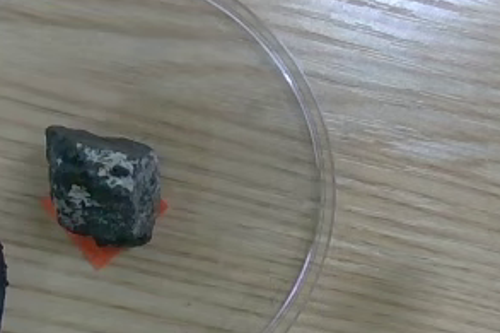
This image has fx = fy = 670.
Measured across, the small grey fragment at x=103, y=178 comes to 2.1 centimeters.
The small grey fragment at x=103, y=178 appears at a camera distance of 11.8 centimeters.
